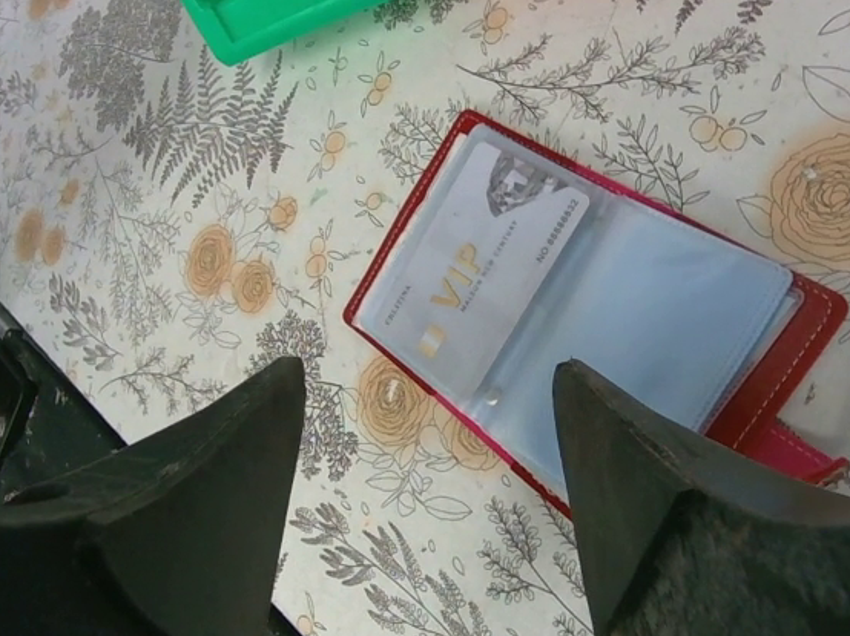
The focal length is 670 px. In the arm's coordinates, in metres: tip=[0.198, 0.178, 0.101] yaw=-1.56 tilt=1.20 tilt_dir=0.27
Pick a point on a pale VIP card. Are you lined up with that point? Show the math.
Pale VIP card: at (508, 212)
Going straight down, the gripper lands at: (590, 402)
Offset right in the picture: about -0.022 m
Offset up in the picture: about 0.069 m
Picture right, in the arm's axes = (cos(yaw), sin(yaw)) = (cos(-1.56), sin(-1.56)) = (0.011, -1.000)
Picture up, in the arm's axes = (-sin(yaw), cos(yaw)) = (1.000, 0.011)
Move = offset right * picture right + offset up * picture up = -0.022 * (0.011, -1.000) + 0.069 * (1.000, 0.011) = (0.069, 0.023) m
New position = tip + move = (0.198, 0.178) + (0.069, 0.023) = (0.267, 0.201) m
Distance to move = sqrt(0.069^2 + 0.023^2) = 0.073 m
Lined up (within 0.02 m)? 0.073 >= 0.02, so no
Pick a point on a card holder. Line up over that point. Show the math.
Card holder: at (540, 268)
Going straight down, the gripper lands at: (590, 402)
Offset right in the picture: about -0.011 m
Offset up in the picture: about 0.046 m
Picture right, in the arm's axes = (cos(yaw), sin(yaw)) = (cos(-1.56), sin(-1.56)) = (0.011, -1.000)
Picture up, in the arm's axes = (-sin(yaw), cos(yaw)) = (1.000, 0.011)
Move = offset right * picture right + offset up * picture up = -0.011 * (0.011, -1.000) + 0.046 * (1.000, 0.011) = (0.046, 0.012) m
New position = tip + move = (0.198, 0.178) + (0.046, 0.012) = (0.244, 0.190) m
Distance to move = sqrt(0.046^2 + 0.012^2) = 0.048 m
Lined up already (within 0.02 m)? 0.048 >= 0.02, so no
